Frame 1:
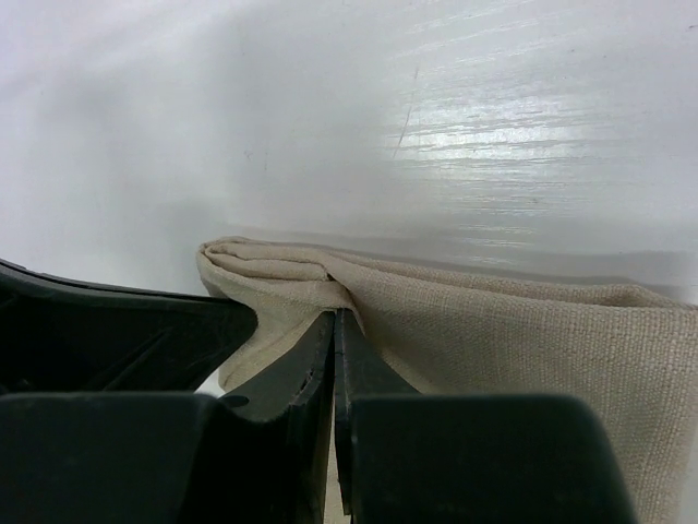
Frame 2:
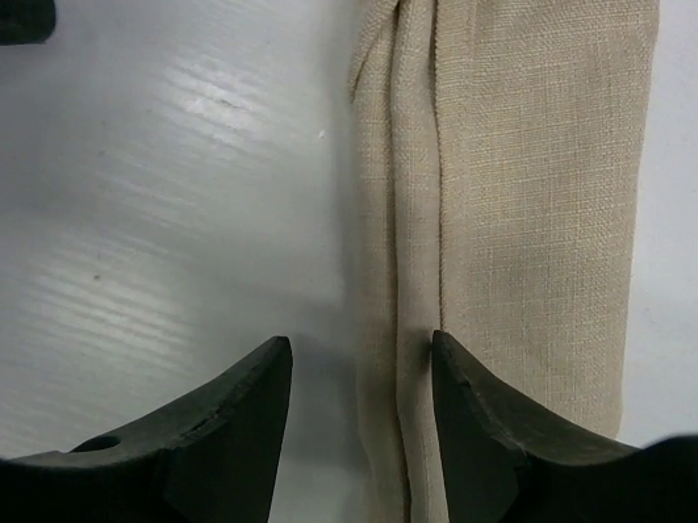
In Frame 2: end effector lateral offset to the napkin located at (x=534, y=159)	0.054 meters right
